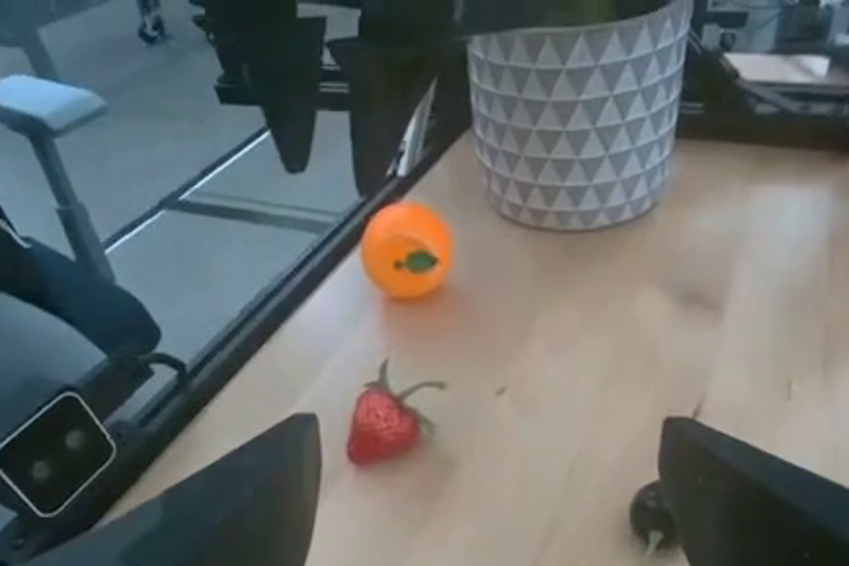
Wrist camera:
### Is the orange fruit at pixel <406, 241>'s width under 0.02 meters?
no

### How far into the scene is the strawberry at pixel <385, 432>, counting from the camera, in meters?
0.276 meters

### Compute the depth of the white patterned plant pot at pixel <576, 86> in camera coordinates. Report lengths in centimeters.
34.9 centimeters

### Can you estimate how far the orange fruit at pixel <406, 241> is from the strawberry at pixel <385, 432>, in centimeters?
12.1 centimeters

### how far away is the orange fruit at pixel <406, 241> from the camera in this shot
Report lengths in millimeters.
350 millimeters

